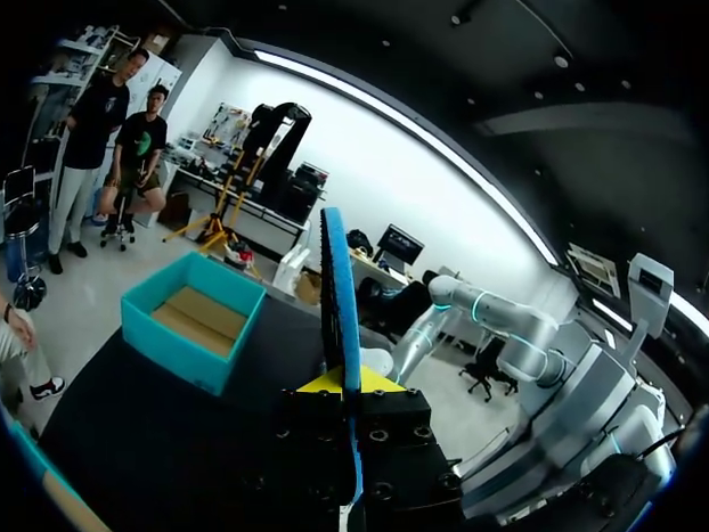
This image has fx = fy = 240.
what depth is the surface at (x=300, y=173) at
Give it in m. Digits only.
2.628
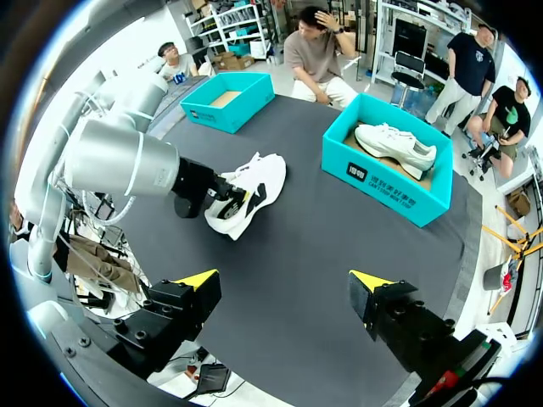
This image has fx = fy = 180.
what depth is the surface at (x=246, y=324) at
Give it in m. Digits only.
0.390
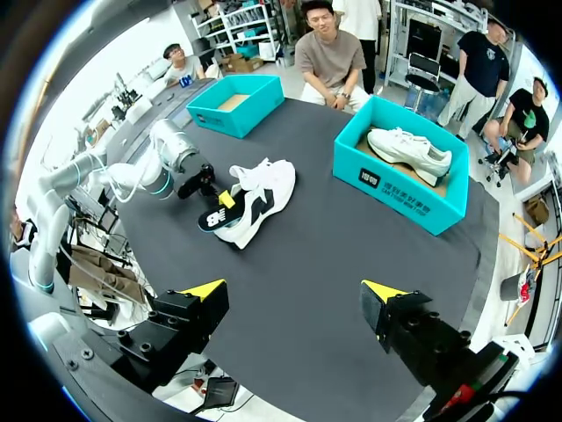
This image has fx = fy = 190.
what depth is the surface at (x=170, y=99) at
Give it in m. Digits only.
1.155
